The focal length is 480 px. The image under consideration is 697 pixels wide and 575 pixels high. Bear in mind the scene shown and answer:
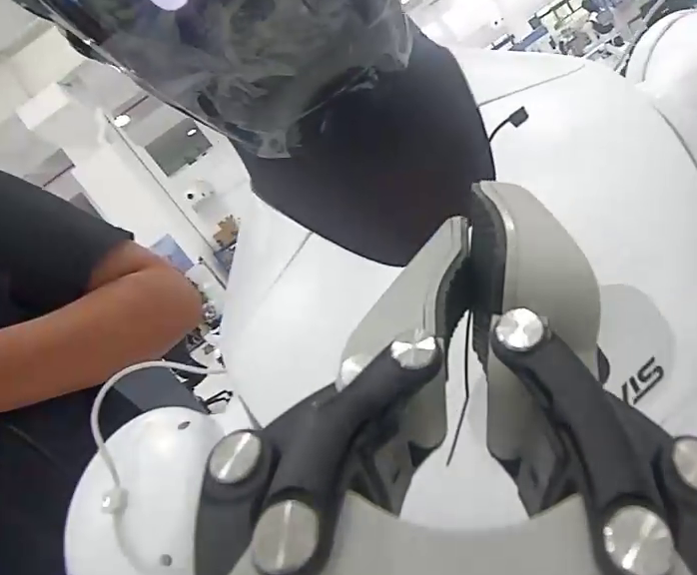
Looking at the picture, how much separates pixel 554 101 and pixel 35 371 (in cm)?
42.8

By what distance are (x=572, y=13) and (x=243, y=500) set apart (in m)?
6.11

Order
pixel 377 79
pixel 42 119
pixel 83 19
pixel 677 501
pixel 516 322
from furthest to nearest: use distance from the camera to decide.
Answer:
1. pixel 42 119
2. pixel 377 79
3. pixel 83 19
4. pixel 516 322
5. pixel 677 501

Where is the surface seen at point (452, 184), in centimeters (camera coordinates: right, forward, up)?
(5.1, 22.7, 4.9)

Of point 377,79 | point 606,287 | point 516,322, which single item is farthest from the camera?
point 377,79

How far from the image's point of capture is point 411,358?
0.09m

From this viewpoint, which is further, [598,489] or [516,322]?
[516,322]

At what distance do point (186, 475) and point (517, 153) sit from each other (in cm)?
26.2

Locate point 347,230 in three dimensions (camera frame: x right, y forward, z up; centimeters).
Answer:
(-0.1, 24.8, 2.8)

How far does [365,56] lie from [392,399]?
0.558ft

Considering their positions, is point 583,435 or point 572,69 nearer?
point 583,435

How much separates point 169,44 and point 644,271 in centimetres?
21.7

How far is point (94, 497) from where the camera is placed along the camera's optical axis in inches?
12.58

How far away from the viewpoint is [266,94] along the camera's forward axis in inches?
7.96

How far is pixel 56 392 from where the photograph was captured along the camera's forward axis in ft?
1.42

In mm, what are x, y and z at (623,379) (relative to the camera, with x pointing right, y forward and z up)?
(121, 200, -43)

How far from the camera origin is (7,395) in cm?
40.7

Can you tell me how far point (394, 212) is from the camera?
0.775 feet

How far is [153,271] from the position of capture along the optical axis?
0.51m

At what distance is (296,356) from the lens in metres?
0.27

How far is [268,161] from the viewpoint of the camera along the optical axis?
0.26 metres

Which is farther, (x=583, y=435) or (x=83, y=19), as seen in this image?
(x=83, y=19)

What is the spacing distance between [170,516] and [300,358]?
12.0 cm
